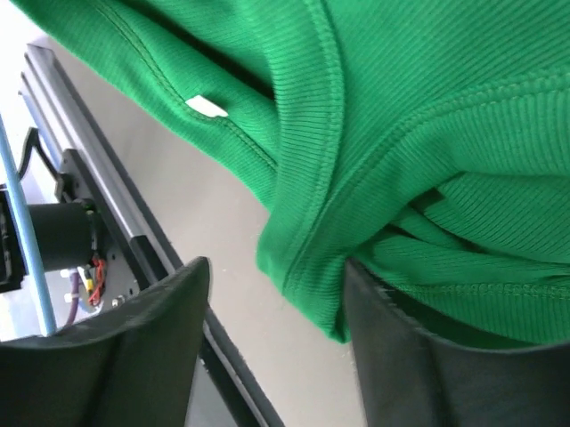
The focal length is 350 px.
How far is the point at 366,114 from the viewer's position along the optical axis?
0.116 metres

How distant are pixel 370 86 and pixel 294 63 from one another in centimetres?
2.7

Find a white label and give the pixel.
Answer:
[206, 107]

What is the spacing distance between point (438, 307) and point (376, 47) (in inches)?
3.77

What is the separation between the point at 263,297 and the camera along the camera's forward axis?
208 mm

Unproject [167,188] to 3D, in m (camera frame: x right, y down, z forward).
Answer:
(-0.090, -0.022, 0.267)

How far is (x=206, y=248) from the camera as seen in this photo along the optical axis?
0.792 feet

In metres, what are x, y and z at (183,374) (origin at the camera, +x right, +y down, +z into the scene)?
(-0.030, 0.047, 0.102)

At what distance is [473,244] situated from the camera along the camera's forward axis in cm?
12.8

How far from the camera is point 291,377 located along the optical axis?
19.8cm

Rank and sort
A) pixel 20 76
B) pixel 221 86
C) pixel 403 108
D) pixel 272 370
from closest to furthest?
pixel 403 108, pixel 221 86, pixel 272 370, pixel 20 76

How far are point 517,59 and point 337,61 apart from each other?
49 millimetres

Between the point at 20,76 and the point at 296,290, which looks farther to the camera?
the point at 20,76

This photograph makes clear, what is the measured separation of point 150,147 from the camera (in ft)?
0.919

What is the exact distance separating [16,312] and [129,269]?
19.14 inches

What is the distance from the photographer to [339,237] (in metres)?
0.140

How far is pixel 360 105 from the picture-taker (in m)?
0.115

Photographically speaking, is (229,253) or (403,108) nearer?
(403,108)
